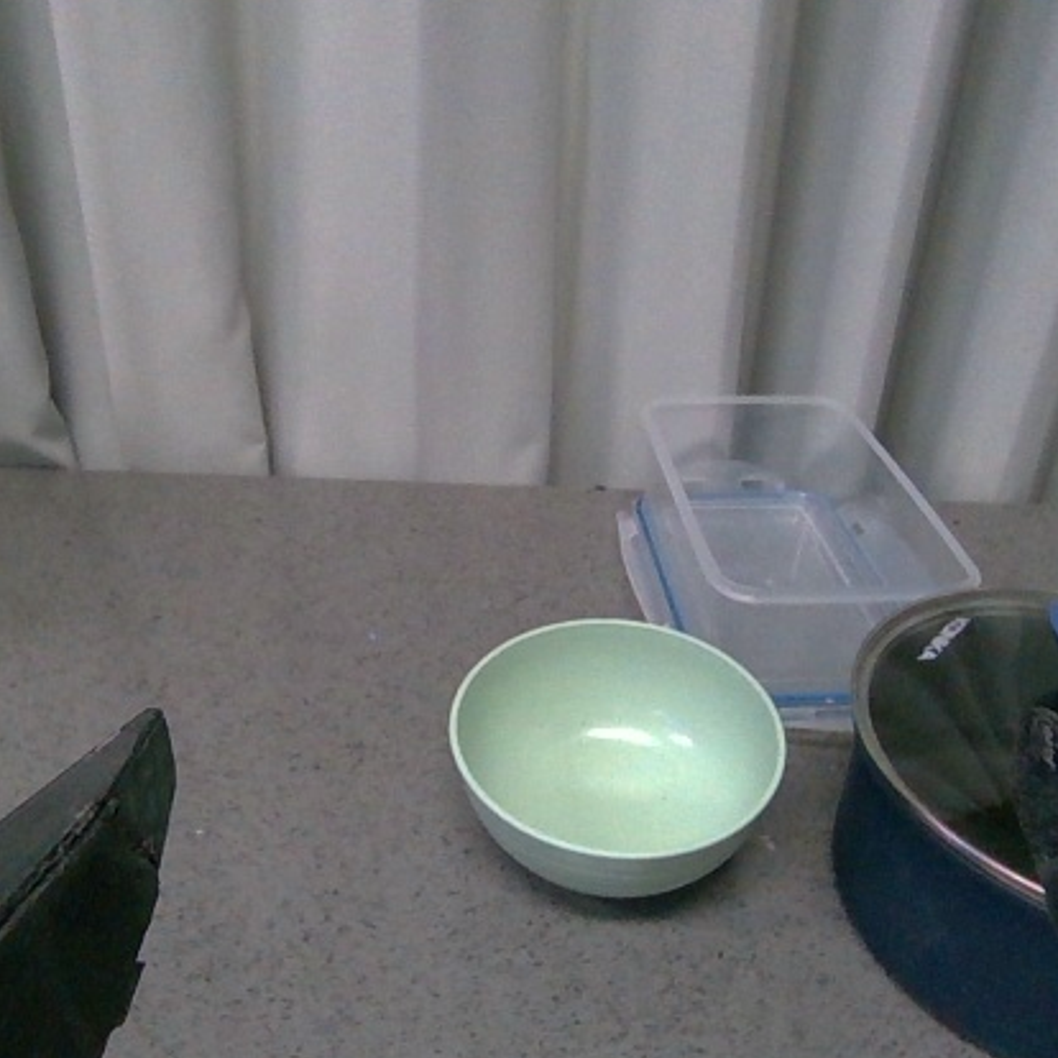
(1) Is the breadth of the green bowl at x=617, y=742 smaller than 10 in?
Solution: Yep
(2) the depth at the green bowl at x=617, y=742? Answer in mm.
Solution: 474 mm
